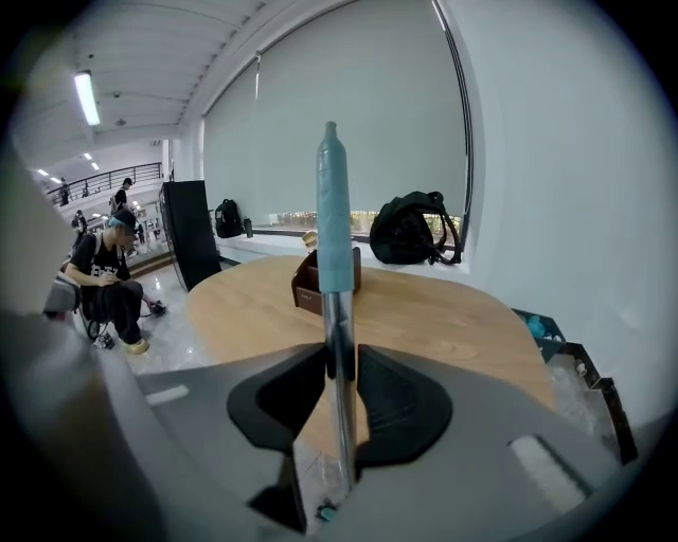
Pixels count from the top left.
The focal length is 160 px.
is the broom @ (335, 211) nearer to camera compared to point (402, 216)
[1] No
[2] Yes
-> [2]
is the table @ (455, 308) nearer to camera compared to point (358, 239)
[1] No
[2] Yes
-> [2]
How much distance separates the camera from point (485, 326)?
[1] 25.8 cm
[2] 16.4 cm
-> [1]
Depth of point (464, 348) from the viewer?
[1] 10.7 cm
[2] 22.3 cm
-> [2]
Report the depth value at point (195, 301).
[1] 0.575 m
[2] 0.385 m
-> [2]
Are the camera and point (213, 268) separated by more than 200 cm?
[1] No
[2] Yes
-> [1]
